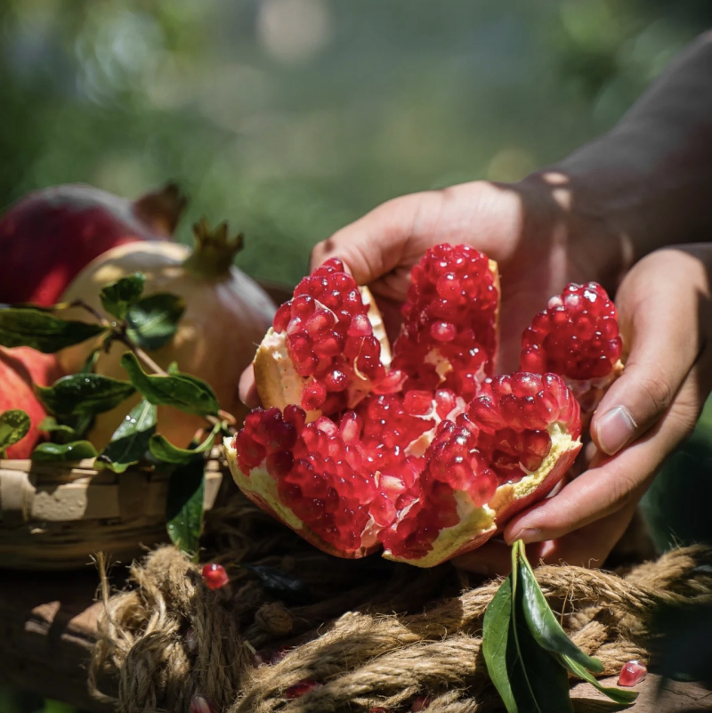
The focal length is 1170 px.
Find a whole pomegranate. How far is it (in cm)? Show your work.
Position in the image: (412, 413)
Edges: (230, 469), (618, 349)
Apparent span = √((618 − 230)² + (469 − 349)²) = 406 px
True span ≈ 12.5 cm
Distance = focal length × true span ÷ apparent span = 1170 × 12.5 ÷ 406 = 36.0 cm
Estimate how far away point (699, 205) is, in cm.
50.8
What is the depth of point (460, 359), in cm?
39.4
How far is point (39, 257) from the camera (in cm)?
52.9
